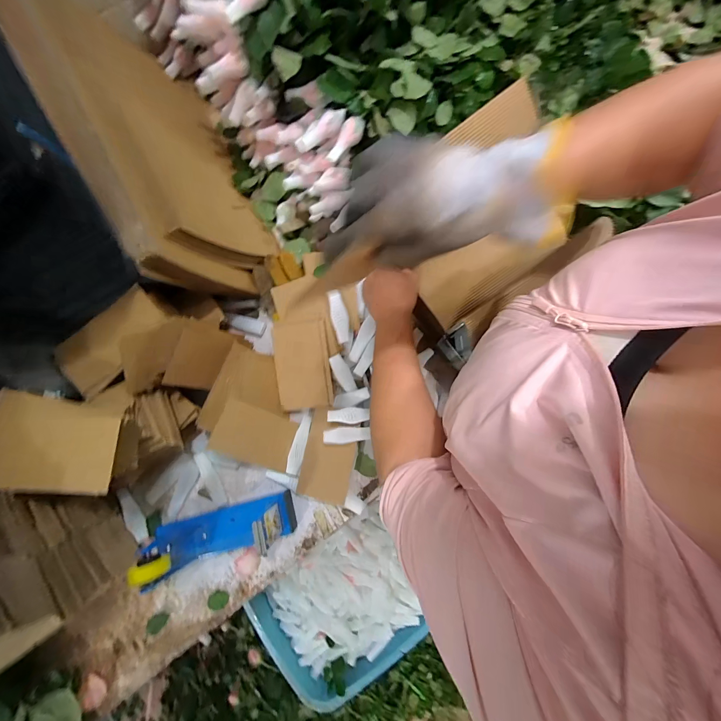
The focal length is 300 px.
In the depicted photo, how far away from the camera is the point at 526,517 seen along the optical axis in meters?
0.153

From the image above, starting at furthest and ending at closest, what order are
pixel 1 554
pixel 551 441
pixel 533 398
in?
pixel 1 554 → pixel 533 398 → pixel 551 441

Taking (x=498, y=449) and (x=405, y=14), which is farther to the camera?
(x=405, y=14)

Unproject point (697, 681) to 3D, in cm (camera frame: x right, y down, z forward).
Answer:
(10.4, 10.0, 9.4)

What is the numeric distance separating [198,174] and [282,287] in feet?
0.794

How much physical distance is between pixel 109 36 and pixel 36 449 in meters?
0.752

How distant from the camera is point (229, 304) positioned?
54.8 cm

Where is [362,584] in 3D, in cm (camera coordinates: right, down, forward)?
(0.6, 68.4, 92.3)

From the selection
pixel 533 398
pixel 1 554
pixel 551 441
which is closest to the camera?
pixel 551 441

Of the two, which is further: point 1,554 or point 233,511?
point 233,511

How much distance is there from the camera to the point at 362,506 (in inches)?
18.96

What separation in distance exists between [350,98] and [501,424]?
22.29 inches

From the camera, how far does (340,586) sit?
985mm

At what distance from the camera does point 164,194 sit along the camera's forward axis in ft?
1.409

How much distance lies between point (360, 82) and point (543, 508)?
2.184 feet

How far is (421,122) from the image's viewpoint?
0.502 meters

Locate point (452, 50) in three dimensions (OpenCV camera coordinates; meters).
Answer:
(0.152, -0.514, 0.501)

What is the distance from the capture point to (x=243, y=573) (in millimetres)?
486

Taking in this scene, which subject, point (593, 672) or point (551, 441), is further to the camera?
point (551, 441)

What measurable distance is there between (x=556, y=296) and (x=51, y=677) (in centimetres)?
84.4

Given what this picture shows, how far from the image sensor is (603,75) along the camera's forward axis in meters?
0.534

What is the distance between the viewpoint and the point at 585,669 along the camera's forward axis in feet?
0.369

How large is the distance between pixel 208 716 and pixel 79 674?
4.025ft
